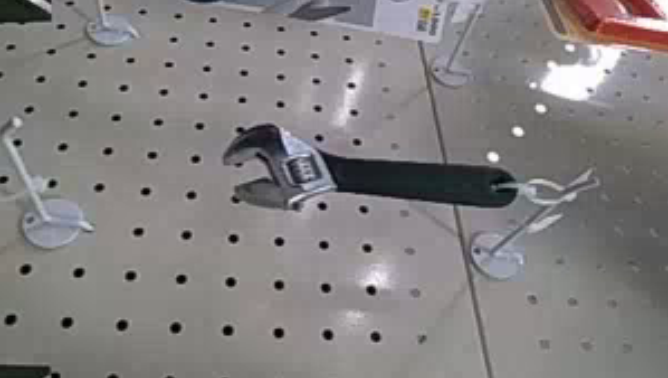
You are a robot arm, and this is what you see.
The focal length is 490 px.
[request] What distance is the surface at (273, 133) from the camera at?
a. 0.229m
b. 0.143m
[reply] a
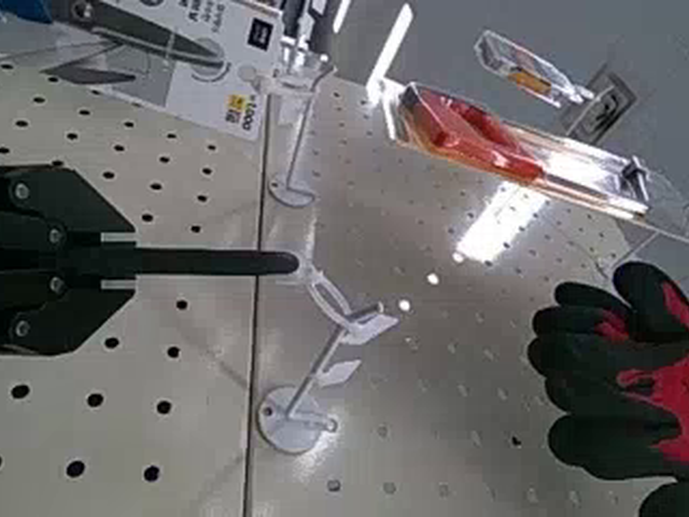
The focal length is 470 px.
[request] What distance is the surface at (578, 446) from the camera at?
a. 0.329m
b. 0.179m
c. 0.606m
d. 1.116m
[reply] b
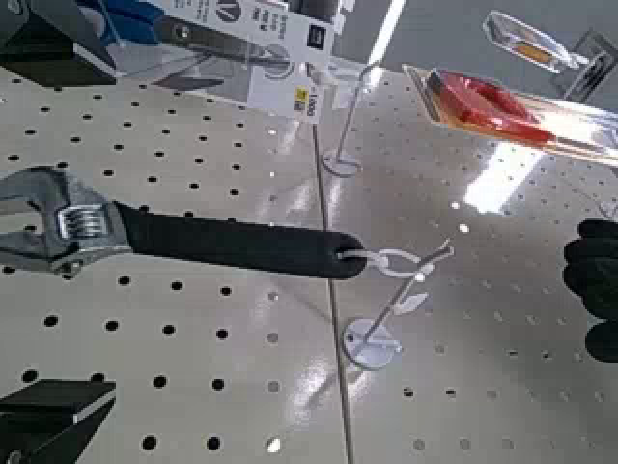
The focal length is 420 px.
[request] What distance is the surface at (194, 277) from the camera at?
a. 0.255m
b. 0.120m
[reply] a
